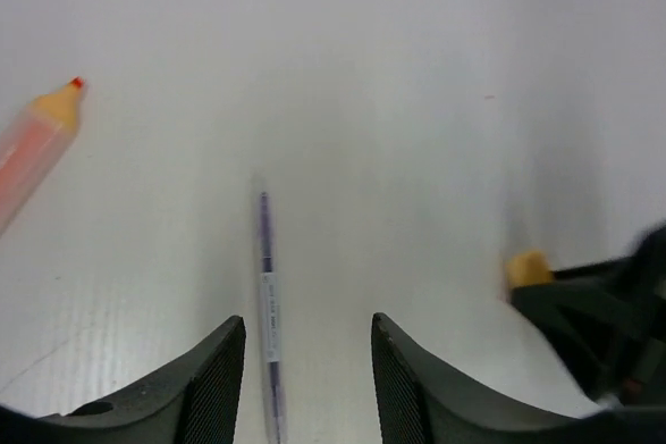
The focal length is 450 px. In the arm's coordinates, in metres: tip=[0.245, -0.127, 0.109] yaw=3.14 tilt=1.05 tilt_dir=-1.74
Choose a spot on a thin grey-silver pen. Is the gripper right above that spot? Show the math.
Thin grey-silver pen: at (269, 318)
Going straight down, the gripper lands at: (256, 328)
Offset right in the picture: about 0.007 m
Offset up in the picture: about 0.006 m
Picture right, in the arm's axes = (cos(yaw), sin(yaw)) = (cos(3.14), sin(3.14)) = (-1.000, 0.002)
Picture up, in the arm's axes = (-sin(yaw), cos(yaw)) = (-0.002, -1.000)
Move = offset right * picture right + offset up * picture up = 0.007 * (-1.000, 0.002) + 0.006 * (-0.002, -1.000) = (-0.007, -0.006) m
Target = tip + move = (0.245, -0.127) + (-0.007, -0.006) = (0.238, -0.133) m
Length of the move = sqrt((-0.007)^2 + (-0.006)^2) = 0.009 m
Lined up (within 0.02 m)? 0.009 < 0.02, so yes
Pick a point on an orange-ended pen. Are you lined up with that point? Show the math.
Orange-ended pen: at (14, 165)
Going straight down, the gripper lands at: (256, 328)
Offset right in the picture: about -0.120 m
Offset up in the picture: about 0.078 m
Picture right, in the arm's axes = (cos(yaw), sin(yaw)) = (cos(3.14), sin(3.14)) = (-1.000, 0.002)
Picture up, in the arm's axes = (-sin(yaw), cos(yaw)) = (-0.002, -1.000)
Move = offset right * picture right + offset up * picture up = -0.120 * (-1.000, 0.002) + 0.078 * (-0.002, -1.000) = (0.120, -0.078) m
Target = tip + move = (0.245, -0.127) + (0.120, -0.078) = (0.365, -0.205) m
Length of the move = sqrt(0.120^2 + (-0.078)^2) = 0.143 m
Lined up (within 0.02 m)? 0.143 >= 0.02, so no
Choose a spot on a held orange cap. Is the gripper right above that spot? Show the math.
Held orange cap: at (529, 268)
Going straight down, the gripper lands at: (256, 328)
Offset right in the picture: about 0.170 m
Offset up in the picture: about 0.036 m
Picture right, in the arm's axes = (cos(yaw), sin(yaw)) = (cos(3.14), sin(3.14)) = (-1.000, 0.002)
Picture up, in the arm's axes = (-sin(yaw), cos(yaw)) = (-0.002, -1.000)
Move = offset right * picture right + offset up * picture up = 0.170 * (-1.000, 0.002) + 0.036 * (-0.002, -1.000) = (-0.170, -0.036) m
Target = tip + move = (0.245, -0.127) + (-0.170, -0.036) = (0.075, -0.163) m
Length of the move = sqrt((-0.170)^2 + (-0.036)^2) = 0.174 m
Lined up (within 0.02 m)? 0.174 >= 0.02, so no
